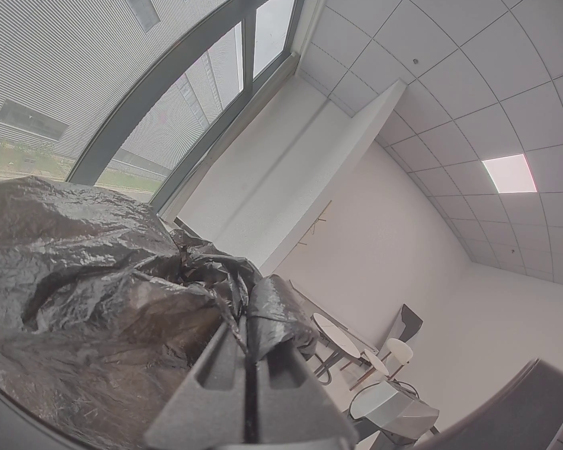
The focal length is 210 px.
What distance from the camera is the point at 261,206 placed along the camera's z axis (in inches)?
113.37

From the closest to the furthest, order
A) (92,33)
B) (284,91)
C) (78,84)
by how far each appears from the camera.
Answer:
(92,33)
(78,84)
(284,91)

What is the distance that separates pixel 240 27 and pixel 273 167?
5.966ft

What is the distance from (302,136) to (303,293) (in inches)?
87.84

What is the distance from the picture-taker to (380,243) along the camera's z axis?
3.124 m

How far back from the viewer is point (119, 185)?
1429 millimetres

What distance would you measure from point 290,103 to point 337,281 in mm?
2692

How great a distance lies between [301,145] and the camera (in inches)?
112.03

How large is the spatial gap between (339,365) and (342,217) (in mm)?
2079

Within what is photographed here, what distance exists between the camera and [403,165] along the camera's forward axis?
3.044 m

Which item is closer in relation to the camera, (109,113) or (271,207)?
(109,113)

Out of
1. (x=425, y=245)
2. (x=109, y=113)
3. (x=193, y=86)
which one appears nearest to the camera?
(x=109, y=113)

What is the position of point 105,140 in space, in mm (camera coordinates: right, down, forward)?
(-1024, -486, 876)

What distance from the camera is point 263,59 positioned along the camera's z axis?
203.5 centimetres

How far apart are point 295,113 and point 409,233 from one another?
2630mm

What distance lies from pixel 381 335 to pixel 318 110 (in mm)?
3776

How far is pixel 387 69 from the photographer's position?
1.672m

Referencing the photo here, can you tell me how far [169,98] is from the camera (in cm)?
122.9

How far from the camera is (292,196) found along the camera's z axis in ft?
9.400

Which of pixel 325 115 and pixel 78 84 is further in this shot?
pixel 325 115

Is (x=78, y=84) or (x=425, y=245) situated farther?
(x=425, y=245)

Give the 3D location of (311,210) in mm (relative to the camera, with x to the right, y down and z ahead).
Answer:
(255, -122, 1760)

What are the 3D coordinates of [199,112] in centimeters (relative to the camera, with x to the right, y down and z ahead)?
(-81.9, -116.5, 182.5)
